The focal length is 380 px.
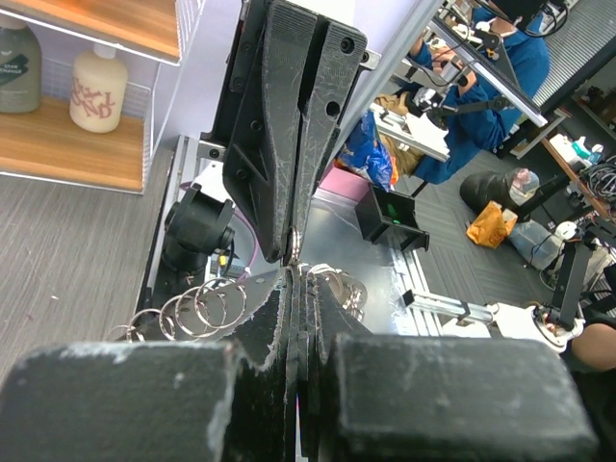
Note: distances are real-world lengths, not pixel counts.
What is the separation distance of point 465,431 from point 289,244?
5.59 inches

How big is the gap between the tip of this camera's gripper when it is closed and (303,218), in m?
0.03

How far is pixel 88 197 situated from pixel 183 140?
0.25m

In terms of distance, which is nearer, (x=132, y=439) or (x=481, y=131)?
(x=132, y=439)

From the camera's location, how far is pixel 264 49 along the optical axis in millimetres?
176

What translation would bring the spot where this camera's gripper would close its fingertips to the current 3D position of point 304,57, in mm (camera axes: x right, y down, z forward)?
(1, -103, 31)

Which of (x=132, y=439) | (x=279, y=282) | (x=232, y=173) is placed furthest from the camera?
(x=232, y=173)

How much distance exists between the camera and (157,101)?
2.317 feet

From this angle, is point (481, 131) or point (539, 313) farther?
point (481, 131)

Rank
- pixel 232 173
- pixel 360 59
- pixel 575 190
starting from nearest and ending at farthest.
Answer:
pixel 360 59
pixel 232 173
pixel 575 190

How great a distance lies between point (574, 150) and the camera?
256.8 centimetres

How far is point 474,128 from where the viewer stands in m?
1.32

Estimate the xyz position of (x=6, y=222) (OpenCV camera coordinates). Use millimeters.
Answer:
(-403, -14, 497)

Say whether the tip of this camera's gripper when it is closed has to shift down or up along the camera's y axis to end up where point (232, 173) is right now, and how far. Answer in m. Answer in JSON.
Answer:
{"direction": "up", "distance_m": 0.052}

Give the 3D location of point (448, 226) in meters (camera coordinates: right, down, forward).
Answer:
(1.101, -0.051, 2.983)

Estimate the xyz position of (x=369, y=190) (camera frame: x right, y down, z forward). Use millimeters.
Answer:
(139, -100, 877)

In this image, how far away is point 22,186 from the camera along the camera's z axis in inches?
21.25

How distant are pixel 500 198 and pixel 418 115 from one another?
201.0 centimetres

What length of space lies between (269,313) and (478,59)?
2.872 feet

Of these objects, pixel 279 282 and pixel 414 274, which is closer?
pixel 279 282

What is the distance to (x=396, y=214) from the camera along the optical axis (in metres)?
0.98

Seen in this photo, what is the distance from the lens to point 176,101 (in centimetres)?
71.5

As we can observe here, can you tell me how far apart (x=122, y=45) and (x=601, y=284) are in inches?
152.00

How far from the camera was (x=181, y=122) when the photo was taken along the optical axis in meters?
0.75

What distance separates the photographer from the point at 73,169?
0.58m

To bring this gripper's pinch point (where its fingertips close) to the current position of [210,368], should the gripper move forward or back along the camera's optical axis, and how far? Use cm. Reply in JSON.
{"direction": "back", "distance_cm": 11.6}

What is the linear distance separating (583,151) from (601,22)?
8.333 feet
